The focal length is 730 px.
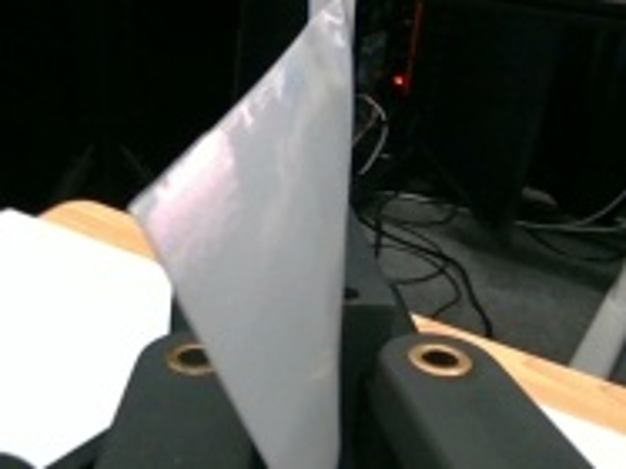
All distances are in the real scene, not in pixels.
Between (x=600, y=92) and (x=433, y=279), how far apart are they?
62.5 cm

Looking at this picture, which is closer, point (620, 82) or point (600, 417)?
point (600, 417)

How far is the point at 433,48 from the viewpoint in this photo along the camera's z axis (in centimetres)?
195.0

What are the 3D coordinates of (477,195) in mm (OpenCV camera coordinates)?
(377, -92, 1778)

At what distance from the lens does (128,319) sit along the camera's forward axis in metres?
0.46

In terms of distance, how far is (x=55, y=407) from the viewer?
0.39m

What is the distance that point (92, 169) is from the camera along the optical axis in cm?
143.7

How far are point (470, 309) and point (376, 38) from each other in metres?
0.74

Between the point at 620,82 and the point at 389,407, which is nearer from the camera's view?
the point at 389,407

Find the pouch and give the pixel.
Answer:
(266, 232)

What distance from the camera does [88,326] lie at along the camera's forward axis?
45.2 cm

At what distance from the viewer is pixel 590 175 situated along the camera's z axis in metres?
1.97

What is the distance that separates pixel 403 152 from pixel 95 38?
100.5 centimetres

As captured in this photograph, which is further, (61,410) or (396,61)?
(396,61)

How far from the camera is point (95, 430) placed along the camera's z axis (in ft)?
1.24

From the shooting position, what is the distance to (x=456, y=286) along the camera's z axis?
1754mm

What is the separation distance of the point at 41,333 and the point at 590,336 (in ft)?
4.45

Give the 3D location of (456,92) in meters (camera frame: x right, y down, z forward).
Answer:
(0.349, -0.354, 1.863)
